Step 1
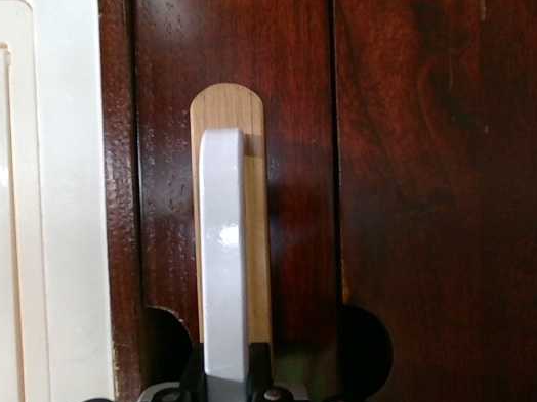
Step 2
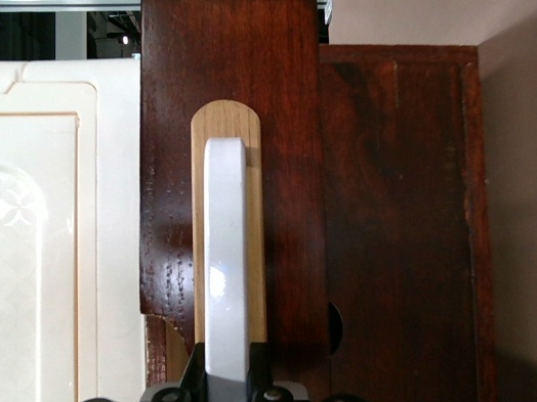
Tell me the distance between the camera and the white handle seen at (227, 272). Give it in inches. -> approximately 5.3 inches
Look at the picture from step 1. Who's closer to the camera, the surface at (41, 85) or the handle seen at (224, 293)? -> the handle seen at (224, 293)
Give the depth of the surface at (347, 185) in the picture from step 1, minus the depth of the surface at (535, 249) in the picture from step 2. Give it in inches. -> -1.6 inches
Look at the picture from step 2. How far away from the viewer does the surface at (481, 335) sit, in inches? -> approximately 9.1 inches
